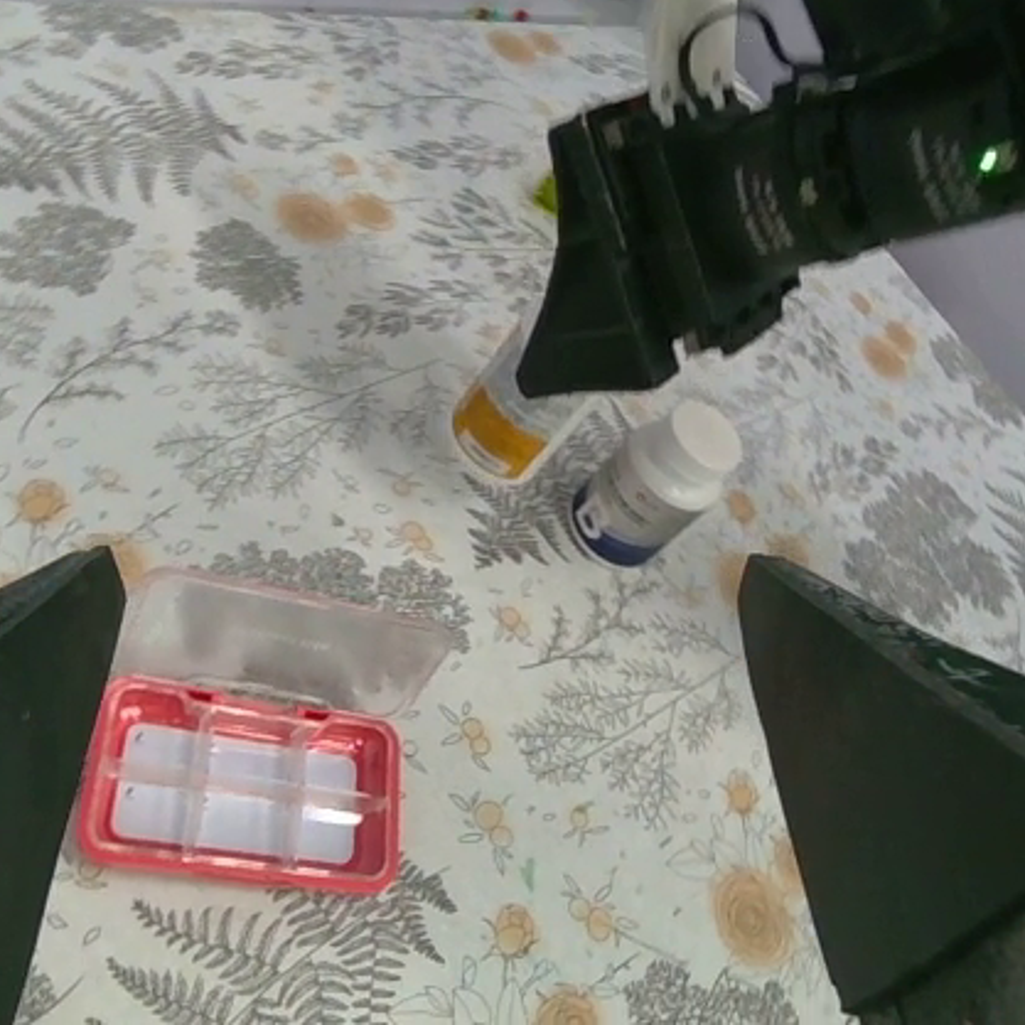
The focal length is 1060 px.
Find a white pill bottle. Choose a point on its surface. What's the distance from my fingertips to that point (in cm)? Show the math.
Where the fingertips would meet: at (424, 579), depth ≈ 14.9 cm
White pill bottle: at (655, 485), depth ≈ 48.6 cm
Forward = object depth − fingertip depth = 48.6 − 14.9 = 33.7 cm
Right of the fingertips ≈ 10.1 cm
Down from the fingertips ≈ -0.1 cm
Distance = √(forward² + right² + down²) = √(33.7² + 10.1² + (-0.1)²) = 35.2 cm
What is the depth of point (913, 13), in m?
0.300
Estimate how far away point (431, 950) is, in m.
0.389
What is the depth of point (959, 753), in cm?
8.7
